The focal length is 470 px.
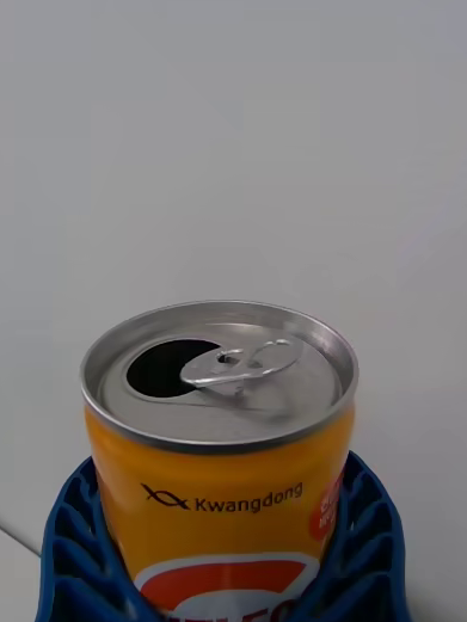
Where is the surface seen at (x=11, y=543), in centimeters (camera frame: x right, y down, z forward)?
(-26.2, 27.5, 55.0)

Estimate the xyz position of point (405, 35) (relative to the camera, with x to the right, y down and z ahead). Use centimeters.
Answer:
(6.6, -10.6, 17.8)

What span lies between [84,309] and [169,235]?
9.6 cm

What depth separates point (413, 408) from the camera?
0.234 meters

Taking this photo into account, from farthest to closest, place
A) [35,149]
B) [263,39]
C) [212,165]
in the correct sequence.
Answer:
1. [35,149]
2. [212,165]
3. [263,39]

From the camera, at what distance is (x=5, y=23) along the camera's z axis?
0.257 m

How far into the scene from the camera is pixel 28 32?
0.827ft

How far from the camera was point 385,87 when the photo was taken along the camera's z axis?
0.187 m

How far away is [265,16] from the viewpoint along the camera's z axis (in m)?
0.195

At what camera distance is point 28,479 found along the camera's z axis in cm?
47.1

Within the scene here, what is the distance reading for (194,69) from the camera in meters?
0.218

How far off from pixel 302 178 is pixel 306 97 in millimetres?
35

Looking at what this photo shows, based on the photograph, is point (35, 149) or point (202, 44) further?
point (35, 149)

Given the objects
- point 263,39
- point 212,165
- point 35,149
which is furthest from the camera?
point 35,149

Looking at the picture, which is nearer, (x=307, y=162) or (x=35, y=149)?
(x=307, y=162)

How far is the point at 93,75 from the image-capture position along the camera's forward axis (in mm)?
244

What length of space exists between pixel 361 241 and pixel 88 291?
7.17 inches

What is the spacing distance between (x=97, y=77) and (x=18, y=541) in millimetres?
541

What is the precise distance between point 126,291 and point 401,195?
0.567 feet

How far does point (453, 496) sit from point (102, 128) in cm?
26.8

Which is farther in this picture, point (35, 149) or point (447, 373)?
point (35, 149)

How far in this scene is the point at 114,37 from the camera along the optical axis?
0.230m

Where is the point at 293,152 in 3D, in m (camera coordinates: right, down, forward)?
(0.027, -0.073, 0.212)
